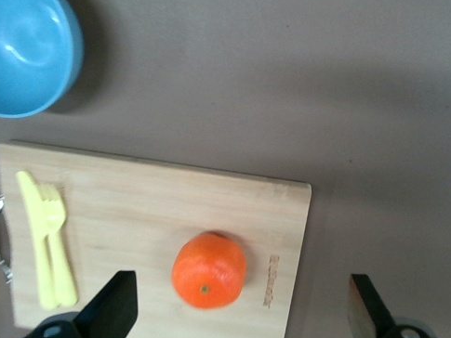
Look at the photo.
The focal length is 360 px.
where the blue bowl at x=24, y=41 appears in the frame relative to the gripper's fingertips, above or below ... above
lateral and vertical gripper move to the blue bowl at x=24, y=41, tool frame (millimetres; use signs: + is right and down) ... [-219, -156]
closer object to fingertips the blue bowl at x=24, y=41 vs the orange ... orange
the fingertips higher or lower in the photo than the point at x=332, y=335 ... higher
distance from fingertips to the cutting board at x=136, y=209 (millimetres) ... 255
